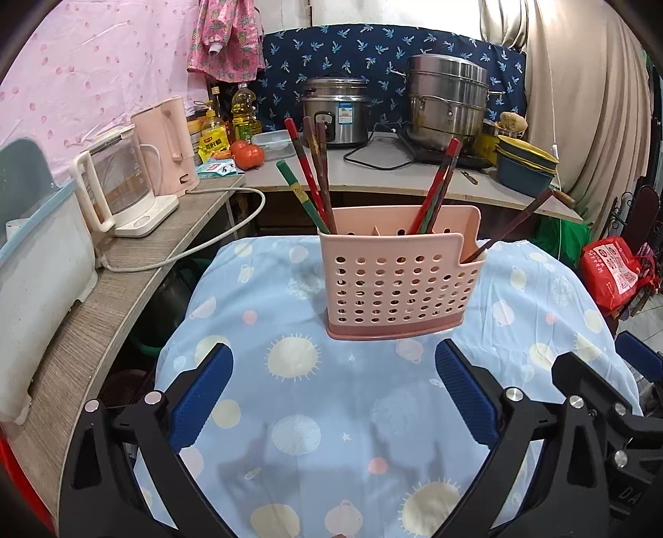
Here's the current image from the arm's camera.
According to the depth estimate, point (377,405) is 239 mm from the camera.
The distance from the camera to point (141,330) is 475 mm.
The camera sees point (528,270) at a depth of 339 mm.
